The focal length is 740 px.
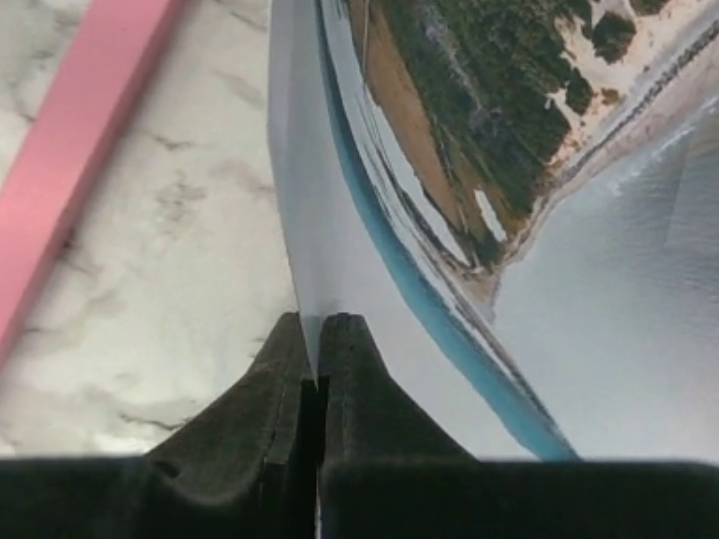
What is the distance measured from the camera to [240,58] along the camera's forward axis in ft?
0.759

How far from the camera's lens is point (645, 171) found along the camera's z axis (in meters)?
0.239

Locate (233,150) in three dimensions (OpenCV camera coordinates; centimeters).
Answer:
(-4.1, -3.9, 23.9)

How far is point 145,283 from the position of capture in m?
0.249

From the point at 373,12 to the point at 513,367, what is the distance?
0.417 ft

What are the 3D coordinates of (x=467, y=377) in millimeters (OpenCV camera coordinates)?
(36, 36, 252)

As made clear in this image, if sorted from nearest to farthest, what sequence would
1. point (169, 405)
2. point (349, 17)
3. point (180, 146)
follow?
1. point (349, 17)
2. point (180, 146)
3. point (169, 405)

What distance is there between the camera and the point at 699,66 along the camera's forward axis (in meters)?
0.229

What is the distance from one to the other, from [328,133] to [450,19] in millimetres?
51

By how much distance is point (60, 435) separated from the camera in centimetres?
26.1

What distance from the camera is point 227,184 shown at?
0.242 m

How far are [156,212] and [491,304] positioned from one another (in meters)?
0.116

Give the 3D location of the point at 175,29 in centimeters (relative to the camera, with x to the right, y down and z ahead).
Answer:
(-5.8, -7.6, 22.8)

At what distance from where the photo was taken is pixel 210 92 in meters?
0.234

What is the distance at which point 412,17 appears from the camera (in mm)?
218

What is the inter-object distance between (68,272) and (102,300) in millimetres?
15

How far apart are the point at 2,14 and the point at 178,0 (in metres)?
0.058

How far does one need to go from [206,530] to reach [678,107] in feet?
0.750

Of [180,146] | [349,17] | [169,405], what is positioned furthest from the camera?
[169,405]

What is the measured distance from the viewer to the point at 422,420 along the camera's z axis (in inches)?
3.54

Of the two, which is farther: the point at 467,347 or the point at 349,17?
the point at 467,347

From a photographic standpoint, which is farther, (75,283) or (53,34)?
(75,283)
